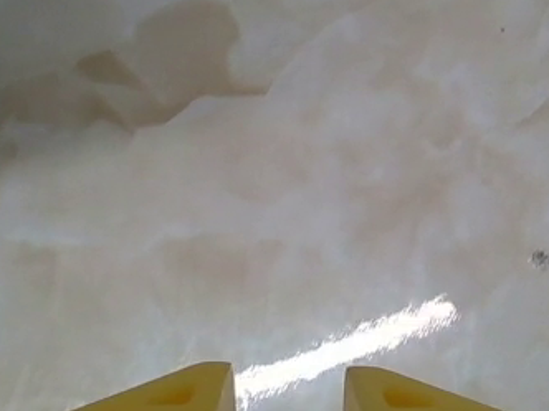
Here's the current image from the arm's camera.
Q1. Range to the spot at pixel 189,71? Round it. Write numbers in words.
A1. Six inches.

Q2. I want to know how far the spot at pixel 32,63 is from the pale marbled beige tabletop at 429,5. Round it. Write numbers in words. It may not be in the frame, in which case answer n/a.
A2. Four inches.

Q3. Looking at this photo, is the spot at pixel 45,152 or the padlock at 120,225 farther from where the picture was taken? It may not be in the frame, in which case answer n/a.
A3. n/a

